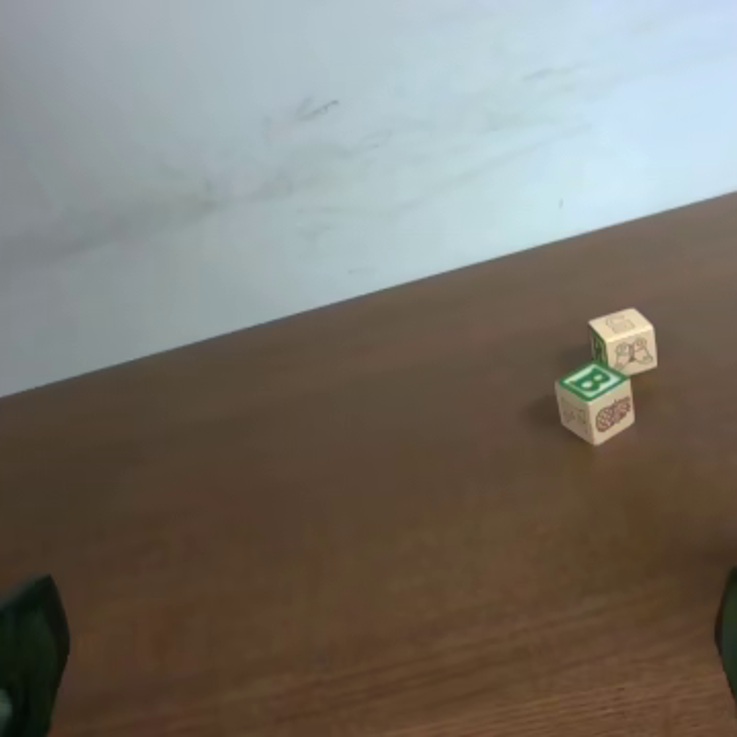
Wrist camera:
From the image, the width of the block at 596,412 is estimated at 0.043 metres.
